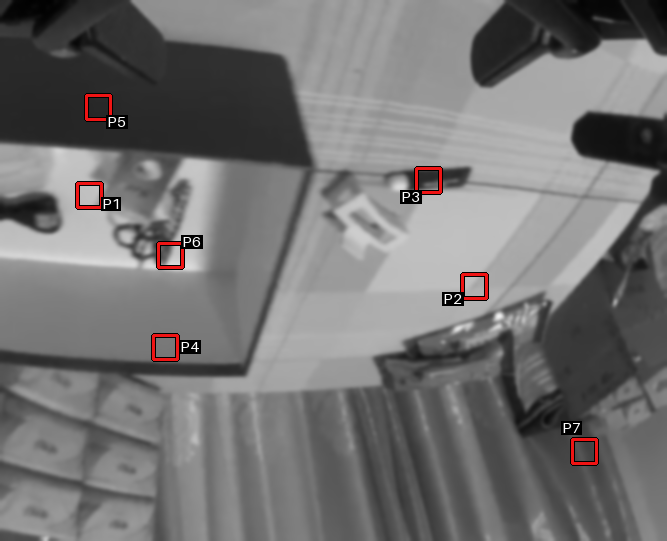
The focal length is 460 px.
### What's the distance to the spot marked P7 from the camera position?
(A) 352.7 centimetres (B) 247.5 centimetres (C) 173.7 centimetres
C

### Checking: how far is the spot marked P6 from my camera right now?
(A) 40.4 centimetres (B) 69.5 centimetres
A

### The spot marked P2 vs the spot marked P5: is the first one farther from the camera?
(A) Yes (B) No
A

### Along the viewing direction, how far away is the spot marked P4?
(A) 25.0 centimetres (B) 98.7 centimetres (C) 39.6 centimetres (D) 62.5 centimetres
C

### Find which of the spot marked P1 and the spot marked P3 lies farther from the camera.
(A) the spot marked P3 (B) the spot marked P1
A

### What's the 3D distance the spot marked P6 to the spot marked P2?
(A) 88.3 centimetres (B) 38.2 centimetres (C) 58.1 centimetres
B

